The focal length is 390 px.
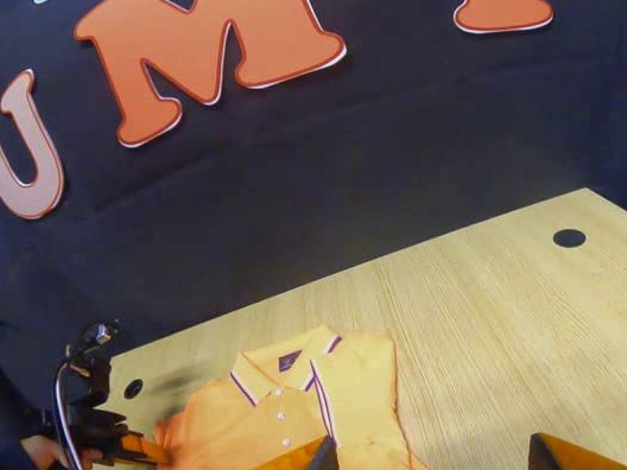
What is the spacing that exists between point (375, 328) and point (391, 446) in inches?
8.31

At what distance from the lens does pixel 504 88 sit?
485 millimetres

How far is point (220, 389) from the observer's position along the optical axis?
0.50 metres

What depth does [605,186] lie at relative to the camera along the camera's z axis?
57.5cm

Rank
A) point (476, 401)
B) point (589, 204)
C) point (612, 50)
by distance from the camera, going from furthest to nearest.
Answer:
1. point (589, 204)
2. point (612, 50)
3. point (476, 401)

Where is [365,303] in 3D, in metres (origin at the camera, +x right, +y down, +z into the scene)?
(0.077, 0.117, 0.564)

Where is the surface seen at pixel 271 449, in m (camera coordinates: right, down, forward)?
(-0.065, 0.269, 0.373)

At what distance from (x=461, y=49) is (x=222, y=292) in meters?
0.61

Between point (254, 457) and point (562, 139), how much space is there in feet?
2.32

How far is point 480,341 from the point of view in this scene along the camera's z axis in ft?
1.29

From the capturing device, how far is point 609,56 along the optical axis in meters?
0.42

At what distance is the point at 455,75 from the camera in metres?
0.48

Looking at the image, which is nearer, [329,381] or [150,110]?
[329,381]

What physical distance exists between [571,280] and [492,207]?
0.791 ft

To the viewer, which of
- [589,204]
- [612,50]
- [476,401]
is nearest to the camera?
[476,401]

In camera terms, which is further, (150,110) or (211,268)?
(211,268)

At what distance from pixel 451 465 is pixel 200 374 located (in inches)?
17.01

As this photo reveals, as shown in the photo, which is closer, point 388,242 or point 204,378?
point 204,378

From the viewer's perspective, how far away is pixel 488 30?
1.414 feet

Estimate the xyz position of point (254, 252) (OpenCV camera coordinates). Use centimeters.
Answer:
(-10.2, 3.1, 65.3)

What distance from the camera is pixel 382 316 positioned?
1.702ft

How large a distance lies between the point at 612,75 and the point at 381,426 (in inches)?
27.32

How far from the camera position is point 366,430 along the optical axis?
339 mm
